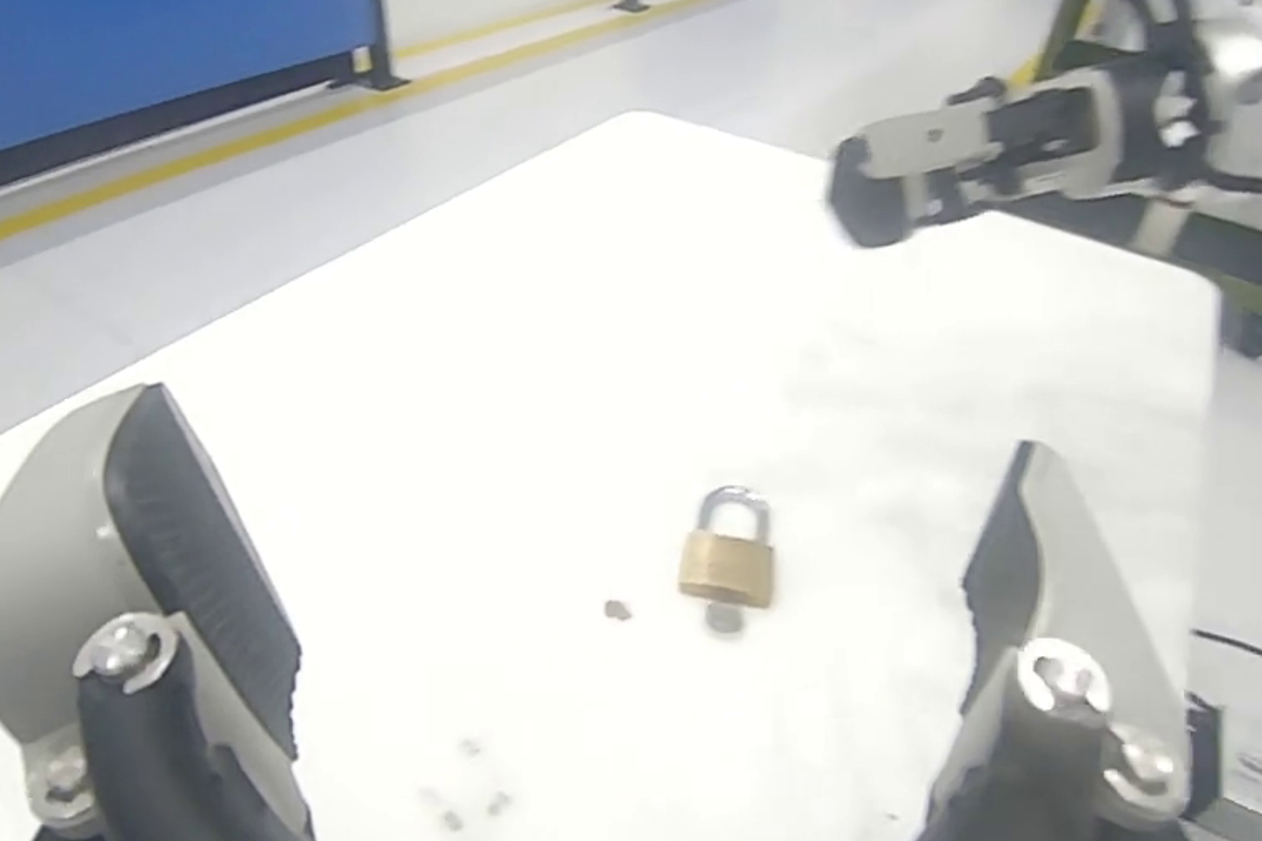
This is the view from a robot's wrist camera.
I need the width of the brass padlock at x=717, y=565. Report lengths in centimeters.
Best guess: 4.3 cm.
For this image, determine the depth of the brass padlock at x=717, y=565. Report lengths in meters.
Its depth is about 0.386 m.
